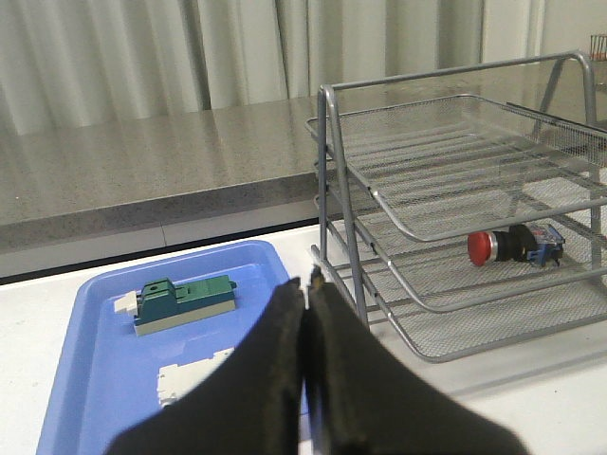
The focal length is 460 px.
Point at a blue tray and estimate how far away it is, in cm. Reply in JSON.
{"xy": [106, 378], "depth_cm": 49.2}
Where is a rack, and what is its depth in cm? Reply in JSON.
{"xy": [422, 174], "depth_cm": 52.9}
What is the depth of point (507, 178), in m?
0.49
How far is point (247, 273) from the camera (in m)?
0.66
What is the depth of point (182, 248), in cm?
75.6
